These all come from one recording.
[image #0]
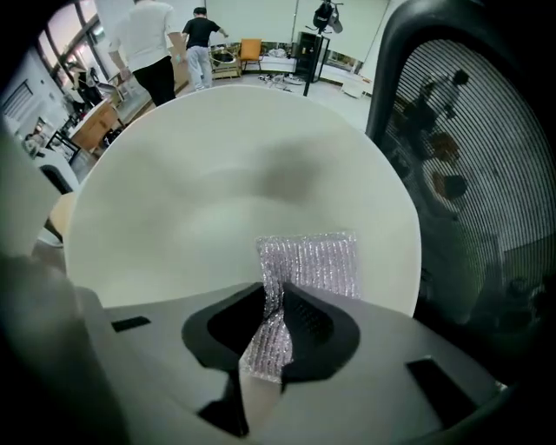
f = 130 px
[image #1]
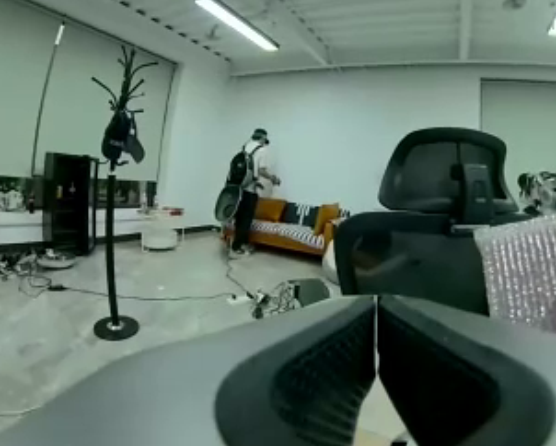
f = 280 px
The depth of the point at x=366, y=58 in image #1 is 308.3 centimeters.
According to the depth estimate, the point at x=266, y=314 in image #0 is 10.4 centimeters from the camera.
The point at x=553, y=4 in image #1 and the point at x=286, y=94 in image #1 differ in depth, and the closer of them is the point at x=553, y=4 in image #1.
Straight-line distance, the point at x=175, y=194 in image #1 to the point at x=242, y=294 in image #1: 227.8 centimeters.
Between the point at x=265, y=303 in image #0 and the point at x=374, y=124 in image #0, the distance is 23.5 centimeters.
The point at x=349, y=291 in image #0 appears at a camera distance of 9.9 centimeters.
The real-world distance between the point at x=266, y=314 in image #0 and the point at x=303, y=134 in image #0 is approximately 17.8 centimeters.
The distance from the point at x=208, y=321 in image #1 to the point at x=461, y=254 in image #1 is 191.9 centimeters.
